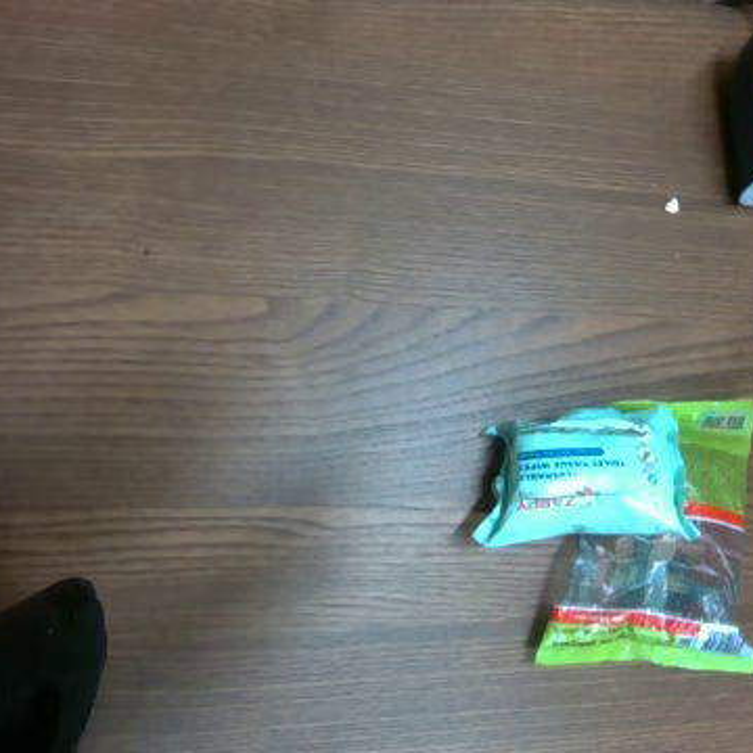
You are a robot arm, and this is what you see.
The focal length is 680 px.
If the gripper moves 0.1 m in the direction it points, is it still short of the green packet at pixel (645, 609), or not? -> Yes
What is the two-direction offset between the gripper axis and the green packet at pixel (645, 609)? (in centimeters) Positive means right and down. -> +11.6, +23.1
